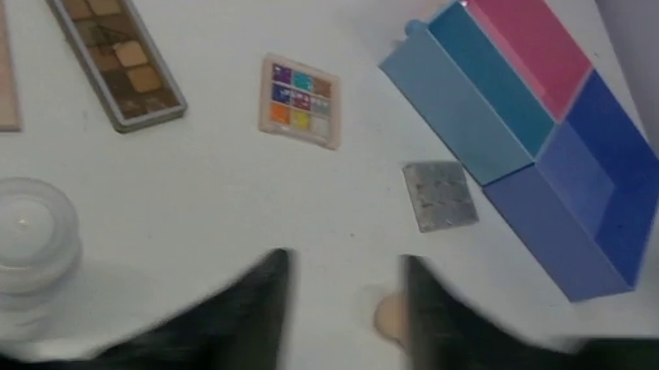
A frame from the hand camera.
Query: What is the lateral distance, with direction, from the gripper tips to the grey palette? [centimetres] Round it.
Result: 7 centimetres right
